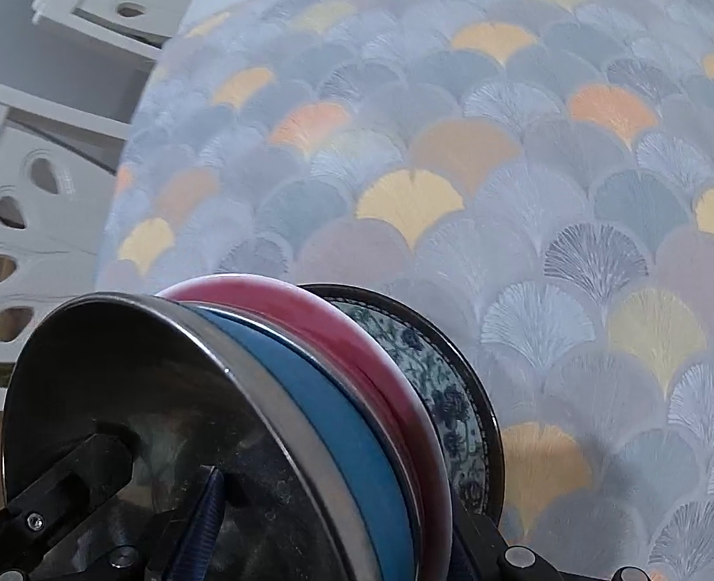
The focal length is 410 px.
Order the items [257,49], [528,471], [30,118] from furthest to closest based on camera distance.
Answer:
[30,118] → [257,49] → [528,471]

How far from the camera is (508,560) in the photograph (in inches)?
2.62

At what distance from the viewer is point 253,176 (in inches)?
10.07

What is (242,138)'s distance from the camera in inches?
10.65

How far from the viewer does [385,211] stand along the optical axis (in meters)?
0.22

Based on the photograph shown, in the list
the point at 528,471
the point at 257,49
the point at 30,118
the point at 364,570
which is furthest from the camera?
the point at 30,118

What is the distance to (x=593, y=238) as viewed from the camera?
179 millimetres

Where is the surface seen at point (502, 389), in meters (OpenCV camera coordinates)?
(0.067, 0.042, 0.174)

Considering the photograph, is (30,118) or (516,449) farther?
(30,118)

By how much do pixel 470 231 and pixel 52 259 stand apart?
0.41 meters

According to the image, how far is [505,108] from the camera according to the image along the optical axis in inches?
8.39

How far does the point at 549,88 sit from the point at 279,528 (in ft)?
0.86

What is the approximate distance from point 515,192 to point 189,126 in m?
0.25

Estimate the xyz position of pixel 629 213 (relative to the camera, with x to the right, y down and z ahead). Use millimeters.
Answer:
(140, -47, 175)

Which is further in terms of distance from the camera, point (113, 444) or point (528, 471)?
point (528, 471)

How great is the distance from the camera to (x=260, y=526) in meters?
0.11

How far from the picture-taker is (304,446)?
62mm

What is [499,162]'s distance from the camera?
20.5 centimetres

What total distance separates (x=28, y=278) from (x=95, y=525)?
1.144 feet

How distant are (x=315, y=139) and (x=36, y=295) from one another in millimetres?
335

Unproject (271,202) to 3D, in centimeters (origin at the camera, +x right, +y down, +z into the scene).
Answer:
(-5.1, -5.5, 24.4)

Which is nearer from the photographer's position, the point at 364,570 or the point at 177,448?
the point at 364,570

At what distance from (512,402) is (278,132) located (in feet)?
0.71
